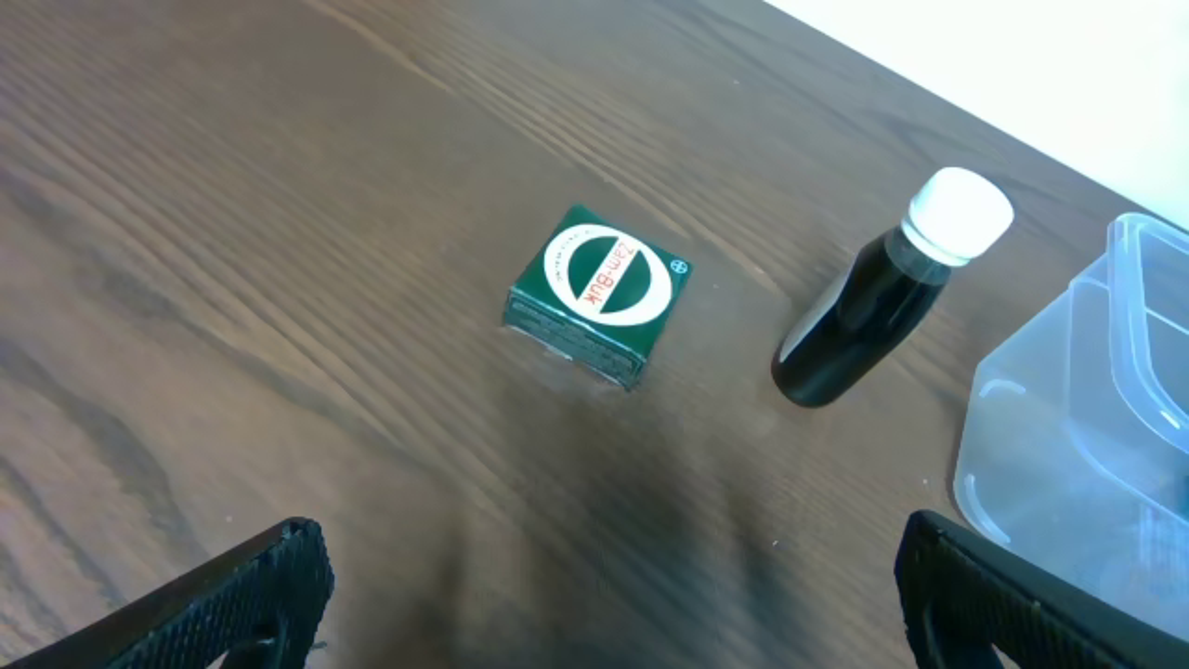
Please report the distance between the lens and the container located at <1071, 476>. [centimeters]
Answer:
Approx. 22 centimeters
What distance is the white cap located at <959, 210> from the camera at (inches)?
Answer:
Approx. 8 inches
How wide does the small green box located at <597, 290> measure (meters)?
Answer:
Approx. 0.06 meters
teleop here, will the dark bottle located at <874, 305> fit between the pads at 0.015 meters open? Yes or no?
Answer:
No
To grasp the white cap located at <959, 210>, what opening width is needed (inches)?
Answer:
Approx. 1 inch
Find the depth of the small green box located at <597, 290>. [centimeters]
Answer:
Approx. 25 centimeters
